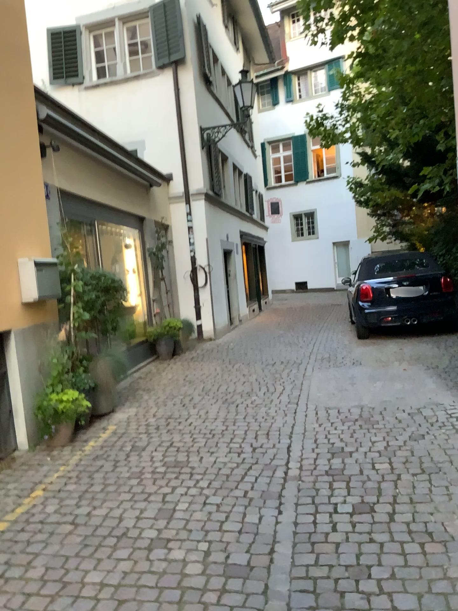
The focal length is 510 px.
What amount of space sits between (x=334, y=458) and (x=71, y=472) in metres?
1.85

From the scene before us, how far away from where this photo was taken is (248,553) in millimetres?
2426

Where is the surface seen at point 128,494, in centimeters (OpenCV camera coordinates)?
(-62, 122, 319)

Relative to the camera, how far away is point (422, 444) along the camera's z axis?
359cm

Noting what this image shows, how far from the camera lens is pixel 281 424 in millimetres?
4398

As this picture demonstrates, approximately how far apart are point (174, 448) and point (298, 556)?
1766mm

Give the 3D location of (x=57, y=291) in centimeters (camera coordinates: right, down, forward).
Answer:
(-153, -7, 458)

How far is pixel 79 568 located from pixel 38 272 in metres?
2.62

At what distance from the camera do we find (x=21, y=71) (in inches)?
173

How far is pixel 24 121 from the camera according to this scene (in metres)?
4.36

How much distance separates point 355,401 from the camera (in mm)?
4871

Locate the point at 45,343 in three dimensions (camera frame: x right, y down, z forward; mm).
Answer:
(-1574, 387, 4395)

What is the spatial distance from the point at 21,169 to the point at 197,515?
3168 mm

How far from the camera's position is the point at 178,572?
7.59 ft

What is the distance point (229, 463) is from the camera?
11.8 ft

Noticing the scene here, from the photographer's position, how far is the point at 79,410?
4316mm

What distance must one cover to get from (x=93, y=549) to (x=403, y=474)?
6.07 feet
